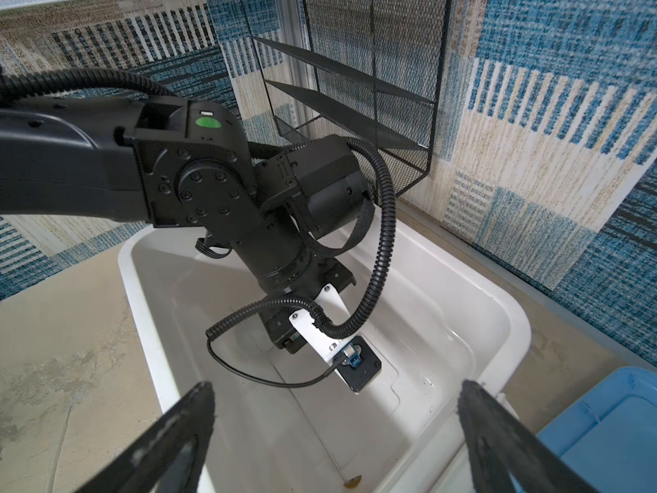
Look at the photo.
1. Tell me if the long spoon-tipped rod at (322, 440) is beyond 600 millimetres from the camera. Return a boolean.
false
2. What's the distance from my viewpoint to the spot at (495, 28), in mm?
roughly 319 millimetres
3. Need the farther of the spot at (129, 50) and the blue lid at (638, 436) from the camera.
the spot at (129, 50)
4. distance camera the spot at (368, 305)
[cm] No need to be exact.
roughly 19 centimetres
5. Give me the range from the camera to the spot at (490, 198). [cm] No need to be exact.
roughly 42 centimetres
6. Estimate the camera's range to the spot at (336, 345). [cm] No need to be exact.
roughly 23 centimetres
